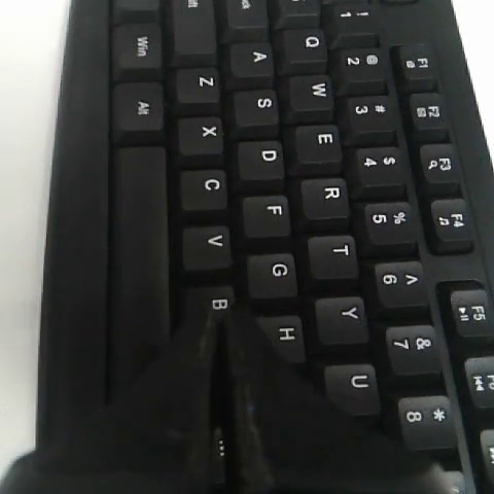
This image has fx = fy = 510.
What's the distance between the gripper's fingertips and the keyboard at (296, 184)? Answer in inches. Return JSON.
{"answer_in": 2.6}
